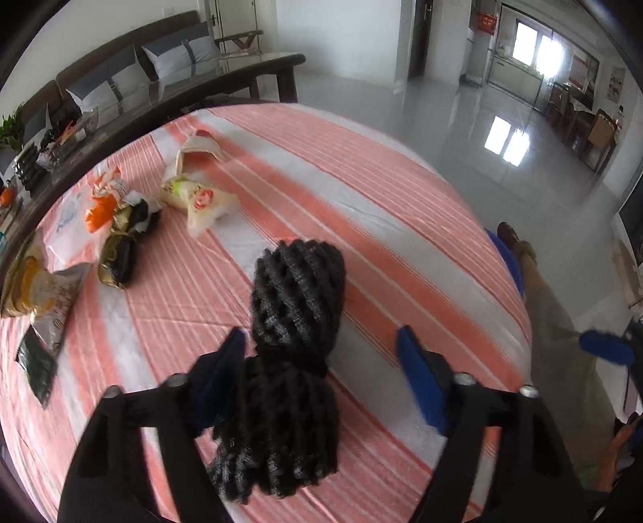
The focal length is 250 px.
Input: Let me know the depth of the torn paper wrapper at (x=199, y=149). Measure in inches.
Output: Roughly 8.0 in.
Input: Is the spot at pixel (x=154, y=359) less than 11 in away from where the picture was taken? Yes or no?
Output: Yes.
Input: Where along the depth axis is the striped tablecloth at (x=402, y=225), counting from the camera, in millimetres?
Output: Roughly 169 mm.
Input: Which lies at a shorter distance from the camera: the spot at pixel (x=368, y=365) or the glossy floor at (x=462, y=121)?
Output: The spot at pixel (x=368, y=365).
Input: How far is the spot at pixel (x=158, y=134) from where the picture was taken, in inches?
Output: Roughly 11.2 in.
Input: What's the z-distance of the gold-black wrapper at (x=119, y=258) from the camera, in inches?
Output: Roughly 5.3 in.
